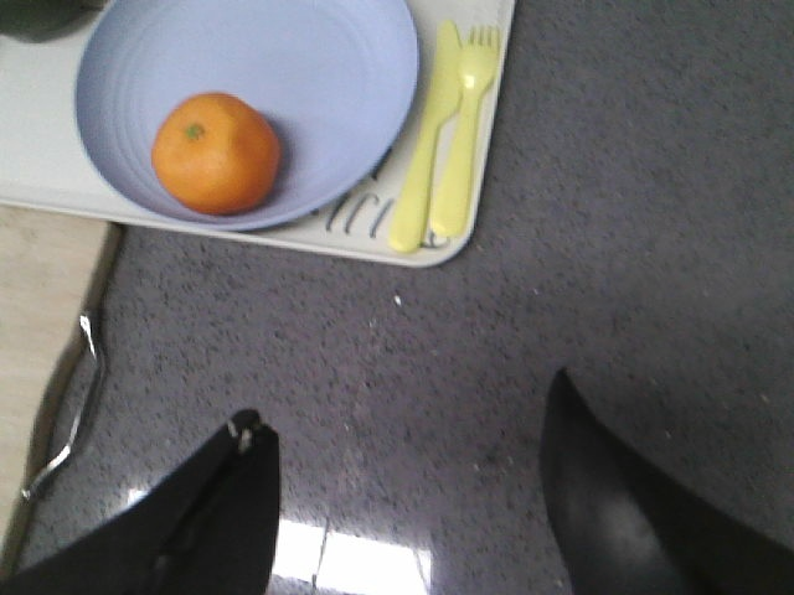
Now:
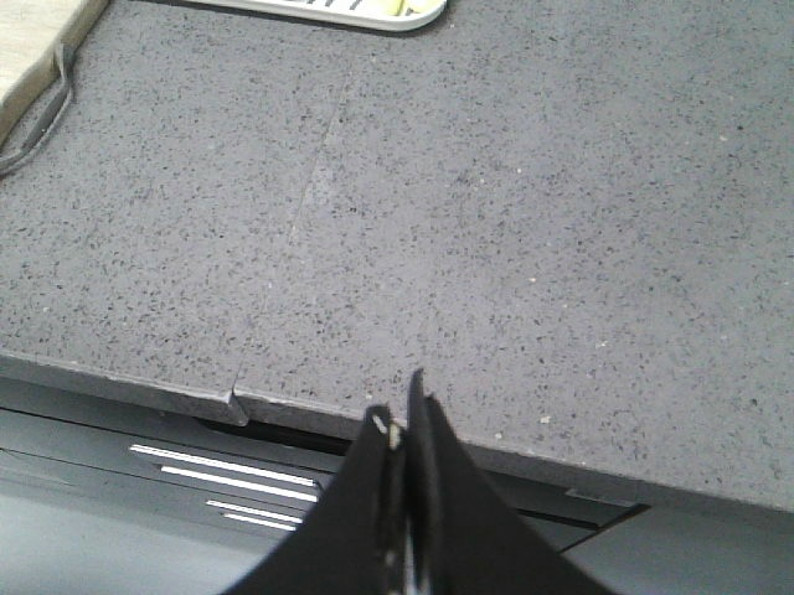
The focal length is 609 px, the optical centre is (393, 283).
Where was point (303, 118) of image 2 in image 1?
[331, 384]
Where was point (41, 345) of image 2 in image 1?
out of view
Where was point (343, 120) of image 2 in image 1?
[370, 385]
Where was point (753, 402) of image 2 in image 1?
out of view
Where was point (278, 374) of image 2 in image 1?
out of view
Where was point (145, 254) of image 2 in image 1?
hidden
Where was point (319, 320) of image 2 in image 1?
out of view
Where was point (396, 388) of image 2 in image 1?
out of view
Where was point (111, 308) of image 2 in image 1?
out of view
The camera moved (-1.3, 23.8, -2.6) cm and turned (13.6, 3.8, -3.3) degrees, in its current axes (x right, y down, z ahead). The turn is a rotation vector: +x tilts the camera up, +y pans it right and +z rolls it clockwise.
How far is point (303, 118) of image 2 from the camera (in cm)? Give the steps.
Same point in image 1: (331, 384)
Lens distortion: small
Without the rotation = (331, 384) rotated by (-13.6, -3.8, 3.3) degrees = (273, 538)
Parallax in y = 538 - 118 = 420 px
Pixels from centre = 538 - 283 = 255 px
Depth = (focal length * move down - pixels from centre * move ahead) / parallax = (609 * 23.8 - 255 * (-2.6)) / 420 = (14494.2 - (-663)) / 420 = 15157.2 / 420 = 36.1 cm
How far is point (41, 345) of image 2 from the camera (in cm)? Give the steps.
Same point in image 1: out of view, so can't triangulate
Estimated depth ~ 28.8 cm
